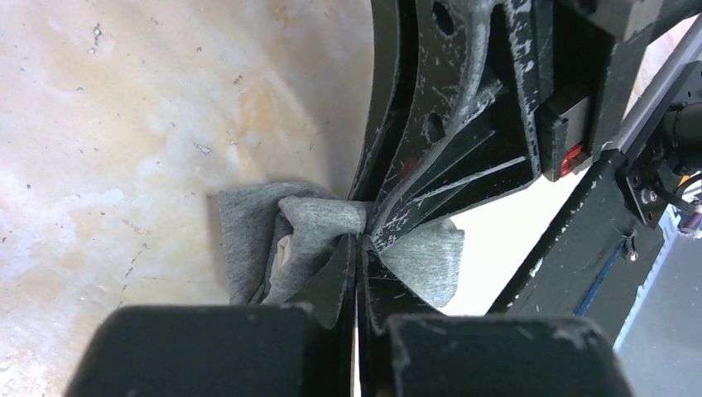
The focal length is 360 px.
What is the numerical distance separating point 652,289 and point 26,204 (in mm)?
443

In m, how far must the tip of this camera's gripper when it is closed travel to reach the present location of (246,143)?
0.064

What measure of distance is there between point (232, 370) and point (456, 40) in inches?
2.96

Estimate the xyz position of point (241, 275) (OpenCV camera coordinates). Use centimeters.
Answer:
(-4.7, 3.1, 14.7)

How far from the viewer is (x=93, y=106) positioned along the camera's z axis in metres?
0.126

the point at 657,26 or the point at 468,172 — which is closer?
the point at 657,26

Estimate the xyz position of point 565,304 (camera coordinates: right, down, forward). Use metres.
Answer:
(0.155, 0.079, 0.263)

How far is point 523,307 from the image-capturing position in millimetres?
242

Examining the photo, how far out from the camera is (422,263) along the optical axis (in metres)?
0.165

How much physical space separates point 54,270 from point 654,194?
415mm

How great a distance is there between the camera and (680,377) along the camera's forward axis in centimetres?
35.4

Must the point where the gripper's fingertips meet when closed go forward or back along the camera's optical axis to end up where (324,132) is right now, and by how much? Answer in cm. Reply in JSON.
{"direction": "forward", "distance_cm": 2.2}

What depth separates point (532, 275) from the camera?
24.6 cm

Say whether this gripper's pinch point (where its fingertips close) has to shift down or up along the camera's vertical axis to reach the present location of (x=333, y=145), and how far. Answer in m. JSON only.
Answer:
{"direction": "up", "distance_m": 0.045}

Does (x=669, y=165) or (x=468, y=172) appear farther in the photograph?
(x=669, y=165)

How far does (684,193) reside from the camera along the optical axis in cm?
33.2

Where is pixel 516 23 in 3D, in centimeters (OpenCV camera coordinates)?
(3.3, -3.6, 7.3)

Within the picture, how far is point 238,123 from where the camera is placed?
152mm

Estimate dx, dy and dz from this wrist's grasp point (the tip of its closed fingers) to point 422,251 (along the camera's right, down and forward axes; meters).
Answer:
(0.030, 0.005, 0.015)

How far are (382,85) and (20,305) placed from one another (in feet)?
0.463

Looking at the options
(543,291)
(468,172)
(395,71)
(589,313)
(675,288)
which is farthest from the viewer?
(675,288)

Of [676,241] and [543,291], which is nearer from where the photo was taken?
[543,291]

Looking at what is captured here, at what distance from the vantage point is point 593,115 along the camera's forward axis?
0.104 metres

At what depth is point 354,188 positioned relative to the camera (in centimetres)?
15.0

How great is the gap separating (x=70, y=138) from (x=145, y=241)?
0.043 m

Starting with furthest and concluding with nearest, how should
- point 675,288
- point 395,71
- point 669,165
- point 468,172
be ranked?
point 675,288
point 669,165
point 468,172
point 395,71

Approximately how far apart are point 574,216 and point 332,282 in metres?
0.248
